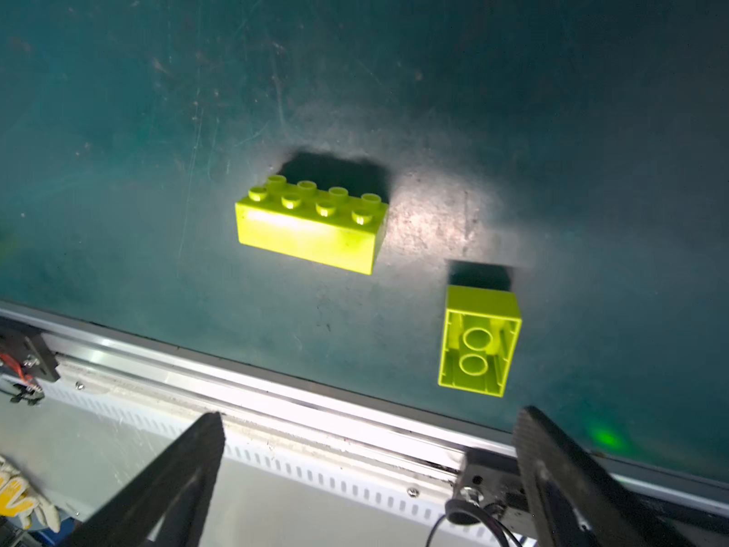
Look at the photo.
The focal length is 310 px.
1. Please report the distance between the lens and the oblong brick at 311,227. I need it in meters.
0.125 meters
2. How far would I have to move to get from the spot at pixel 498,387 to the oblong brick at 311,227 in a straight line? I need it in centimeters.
11.9 centimeters
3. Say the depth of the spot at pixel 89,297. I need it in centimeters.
24.9 centimeters
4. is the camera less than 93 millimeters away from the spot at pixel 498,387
no
